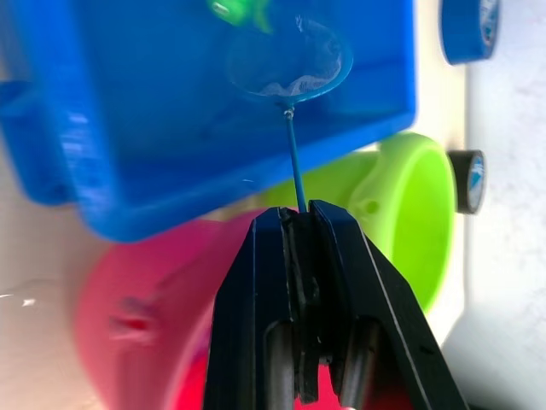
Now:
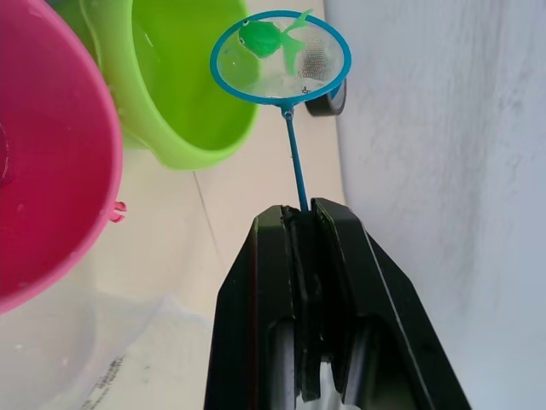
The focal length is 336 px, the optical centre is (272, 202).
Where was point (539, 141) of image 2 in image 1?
out of view
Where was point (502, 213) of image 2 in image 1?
out of view
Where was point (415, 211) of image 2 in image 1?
out of view
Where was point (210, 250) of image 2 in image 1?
hidden
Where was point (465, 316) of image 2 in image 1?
out of view
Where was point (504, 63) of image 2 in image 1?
out of view
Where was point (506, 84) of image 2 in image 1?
out of view
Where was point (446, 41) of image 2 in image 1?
out of view
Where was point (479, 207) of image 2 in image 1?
out of view
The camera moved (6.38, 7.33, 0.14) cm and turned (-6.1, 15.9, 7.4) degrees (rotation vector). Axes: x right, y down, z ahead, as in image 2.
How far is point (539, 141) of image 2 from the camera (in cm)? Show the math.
Same point in image 1: out of view, so can't triangulate
Depth ≈ 53.8 cm
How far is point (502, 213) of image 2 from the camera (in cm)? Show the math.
Same point in image 1: out of view, so can't triangulate
Depth ≈ 62.3 cm
